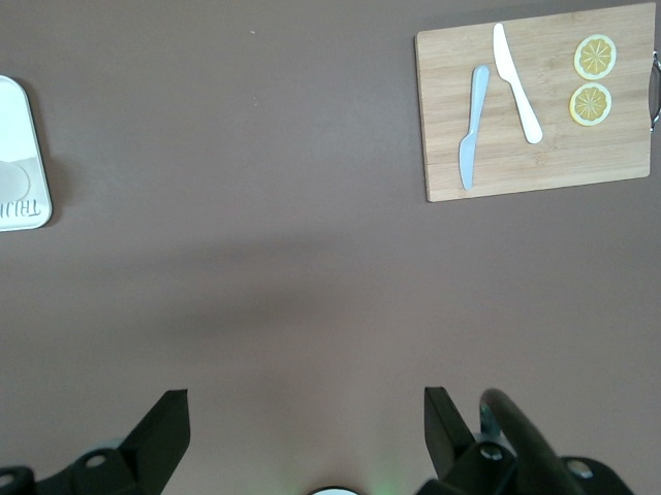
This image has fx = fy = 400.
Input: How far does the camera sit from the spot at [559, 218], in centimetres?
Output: 61.2
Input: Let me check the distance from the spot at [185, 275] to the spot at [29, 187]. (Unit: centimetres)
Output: 26.4
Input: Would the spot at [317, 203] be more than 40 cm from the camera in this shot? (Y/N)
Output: Y
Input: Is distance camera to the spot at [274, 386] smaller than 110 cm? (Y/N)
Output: Y
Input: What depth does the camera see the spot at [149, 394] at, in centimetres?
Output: 65.9
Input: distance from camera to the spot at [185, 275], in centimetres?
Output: 62.5
